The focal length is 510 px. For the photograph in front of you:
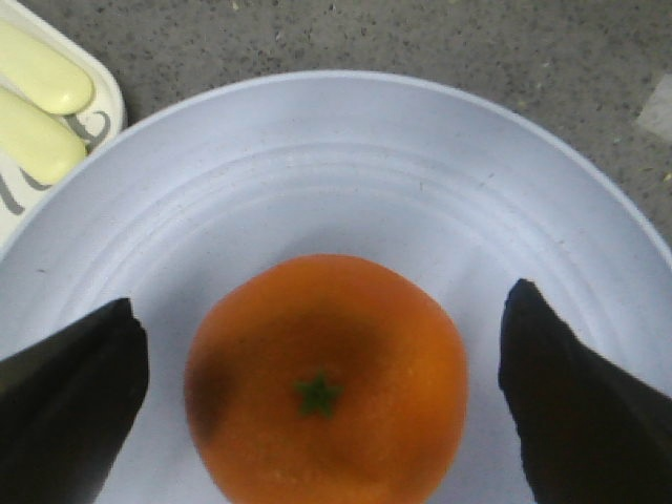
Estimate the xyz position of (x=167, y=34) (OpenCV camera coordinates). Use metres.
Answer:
(-0.073, -0.084, 0.223)

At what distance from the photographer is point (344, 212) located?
190 millimetres

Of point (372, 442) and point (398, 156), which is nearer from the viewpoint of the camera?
point (372, 442)

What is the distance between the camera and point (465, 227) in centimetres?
18.5

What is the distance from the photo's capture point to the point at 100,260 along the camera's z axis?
0.176 meters

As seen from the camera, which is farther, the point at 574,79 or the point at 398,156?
the point at 574,79

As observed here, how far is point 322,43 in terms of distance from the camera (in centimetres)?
22.0

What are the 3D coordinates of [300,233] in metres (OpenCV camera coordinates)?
(-0.013, 0.002, 0.191)

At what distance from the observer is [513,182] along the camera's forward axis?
0.177 metres

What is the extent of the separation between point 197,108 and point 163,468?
0.117 meters

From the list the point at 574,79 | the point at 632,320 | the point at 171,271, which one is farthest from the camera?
the point at 574,79

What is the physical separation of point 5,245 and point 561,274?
7.01 inches

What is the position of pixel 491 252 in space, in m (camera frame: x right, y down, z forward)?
(0.055, 0.008, 0.183)

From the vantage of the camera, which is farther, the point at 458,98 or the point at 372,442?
the point at 458,98

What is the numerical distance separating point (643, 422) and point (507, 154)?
4.76 inches

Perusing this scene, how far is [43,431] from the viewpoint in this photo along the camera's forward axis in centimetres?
7.0

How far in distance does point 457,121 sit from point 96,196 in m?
0.123

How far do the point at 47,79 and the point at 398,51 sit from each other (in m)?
0.141

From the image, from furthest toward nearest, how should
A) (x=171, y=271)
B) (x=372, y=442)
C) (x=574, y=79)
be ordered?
1. (x=574, y=79)
2. (x=171, y=271)
3. (x=372, y=442)

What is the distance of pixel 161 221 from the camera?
183 millimetres

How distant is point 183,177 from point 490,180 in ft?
0.355

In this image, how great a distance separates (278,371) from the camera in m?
0.114

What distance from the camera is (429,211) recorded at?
0.188 meters
